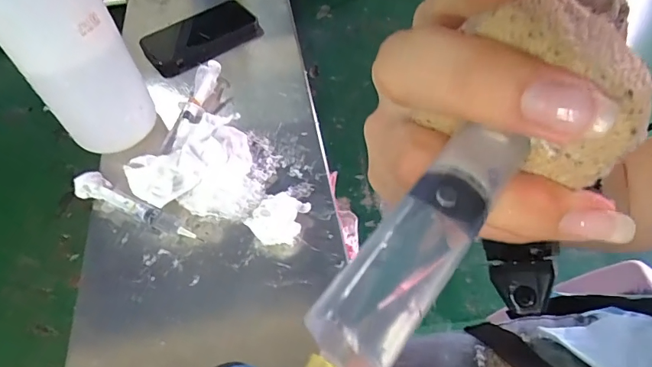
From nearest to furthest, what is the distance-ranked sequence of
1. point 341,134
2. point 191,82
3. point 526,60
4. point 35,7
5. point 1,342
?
point 526,60
point 35,7
point 1,342
point 191,82
point 341,134

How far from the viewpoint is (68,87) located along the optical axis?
0.41 meters

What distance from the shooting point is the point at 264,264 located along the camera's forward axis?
39.2 centimetres

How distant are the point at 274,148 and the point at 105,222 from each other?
18.0 centimetres

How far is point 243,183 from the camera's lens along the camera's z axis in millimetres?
436

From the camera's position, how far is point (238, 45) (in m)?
0.58

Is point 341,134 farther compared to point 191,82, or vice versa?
point 341,134

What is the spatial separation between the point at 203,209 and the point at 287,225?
8.4cm

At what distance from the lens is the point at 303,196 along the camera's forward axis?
1.421 feet

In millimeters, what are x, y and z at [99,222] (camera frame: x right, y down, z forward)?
(-222, 39, 435)

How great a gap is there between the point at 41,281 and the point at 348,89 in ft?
4.08

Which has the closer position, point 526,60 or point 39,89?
point 526,60

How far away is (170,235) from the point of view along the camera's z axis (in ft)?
1.33

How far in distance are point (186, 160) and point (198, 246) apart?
79 mm

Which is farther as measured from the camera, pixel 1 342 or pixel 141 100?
pixel 141 100

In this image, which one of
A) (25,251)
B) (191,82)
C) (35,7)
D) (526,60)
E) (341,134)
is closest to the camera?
(526,60)

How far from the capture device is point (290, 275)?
38.6 cm

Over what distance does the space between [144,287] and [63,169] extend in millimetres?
218

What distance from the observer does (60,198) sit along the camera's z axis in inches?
19.12

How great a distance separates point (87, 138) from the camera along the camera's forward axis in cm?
45.8

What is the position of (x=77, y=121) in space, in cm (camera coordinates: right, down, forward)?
(-24.6, -6.1, 43.9)

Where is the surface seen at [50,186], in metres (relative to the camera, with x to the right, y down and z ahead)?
(-0.313, 0.003, 0.503)

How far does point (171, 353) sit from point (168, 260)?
0.08m
